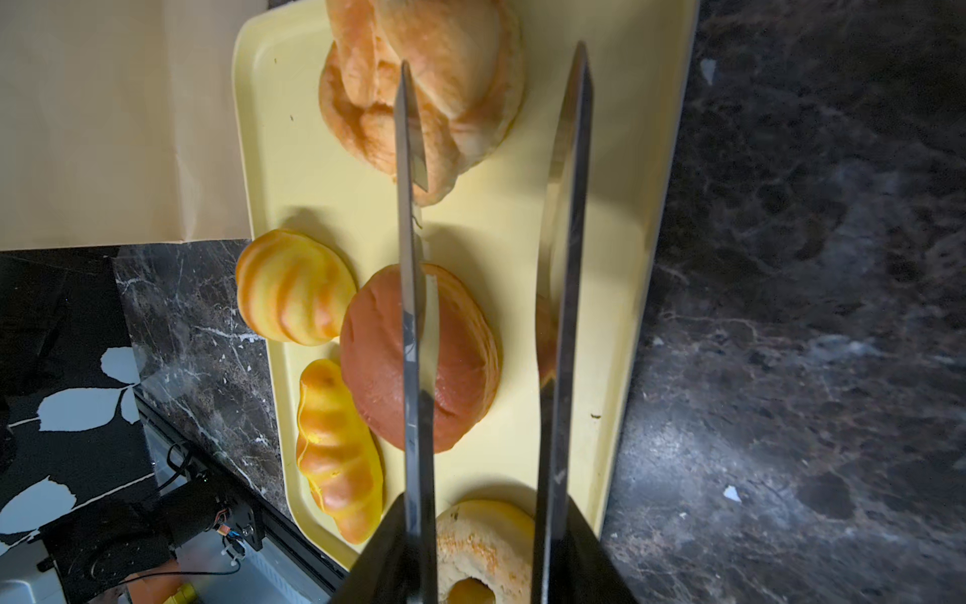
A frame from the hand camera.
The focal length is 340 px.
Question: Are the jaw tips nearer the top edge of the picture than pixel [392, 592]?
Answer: Yes

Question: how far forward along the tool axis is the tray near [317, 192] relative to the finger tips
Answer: 6.8 inches

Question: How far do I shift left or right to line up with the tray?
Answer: Left: 4.4 inches

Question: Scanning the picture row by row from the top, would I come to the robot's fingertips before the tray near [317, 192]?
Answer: No

